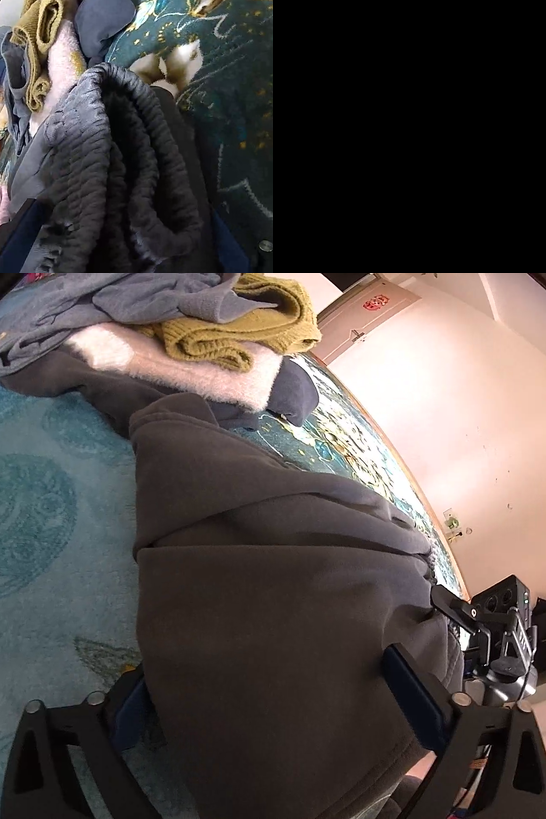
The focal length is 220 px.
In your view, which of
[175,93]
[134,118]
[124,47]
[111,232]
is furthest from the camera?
[124,47]

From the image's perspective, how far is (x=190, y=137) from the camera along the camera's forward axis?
0.421ft

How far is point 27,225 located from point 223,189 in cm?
10.3

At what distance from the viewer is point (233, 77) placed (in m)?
0.134

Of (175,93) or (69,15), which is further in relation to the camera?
(69,15)

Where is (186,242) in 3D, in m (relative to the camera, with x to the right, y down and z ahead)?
(0.023, 0.047, 0.088)

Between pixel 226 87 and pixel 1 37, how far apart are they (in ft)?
4.904

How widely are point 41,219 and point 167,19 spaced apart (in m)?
0.240

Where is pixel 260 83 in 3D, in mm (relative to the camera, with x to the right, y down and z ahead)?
(76, -32, 115)

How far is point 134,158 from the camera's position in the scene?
111 millimetres

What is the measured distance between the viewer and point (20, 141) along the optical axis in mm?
436

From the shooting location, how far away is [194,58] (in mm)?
171

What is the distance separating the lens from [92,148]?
102mm

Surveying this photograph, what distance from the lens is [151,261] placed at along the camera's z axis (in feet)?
0.274

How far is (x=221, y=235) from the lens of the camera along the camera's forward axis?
0.290 ft

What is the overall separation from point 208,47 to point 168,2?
13.1 cm

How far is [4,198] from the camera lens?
0.538m

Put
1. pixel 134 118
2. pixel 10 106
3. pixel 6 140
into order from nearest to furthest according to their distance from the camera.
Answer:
pixel 134 118 < pixel 10 106 < pixel 6 140

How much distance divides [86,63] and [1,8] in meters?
1.758

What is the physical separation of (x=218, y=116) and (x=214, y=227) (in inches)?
2.77

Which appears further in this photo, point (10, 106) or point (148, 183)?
point (10, 106)

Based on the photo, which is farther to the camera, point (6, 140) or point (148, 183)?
point (6, 140)

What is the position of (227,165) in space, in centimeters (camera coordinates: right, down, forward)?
(5.3, 1.6, 11.7)
